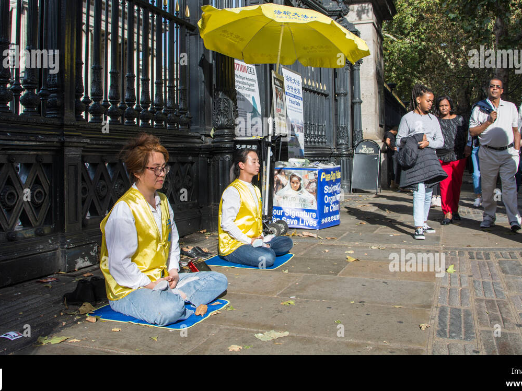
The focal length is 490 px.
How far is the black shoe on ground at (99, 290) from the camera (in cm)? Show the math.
Edge pixels: (97, 275), (101, 302)
Physical span ~ 19.9 cm
Span in the image = sqrt((101 - 97)**2 + (302 - 275)**2) = 27 px
Depth = focal length * physical span / span in the image = 490 * 19.9 / 27 = 361.1 cm
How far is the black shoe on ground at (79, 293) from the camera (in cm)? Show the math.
Edge pixels: (64, 295), (94, 294)
Physical span ~ 22.4 cm
Span in the image = sqrt((94 - 64)**2 + (295 - 294)**2) = 30 px
Depth = focal length * physical span / span in the image = 490 * 22.4 / 30 = 365.9 cm
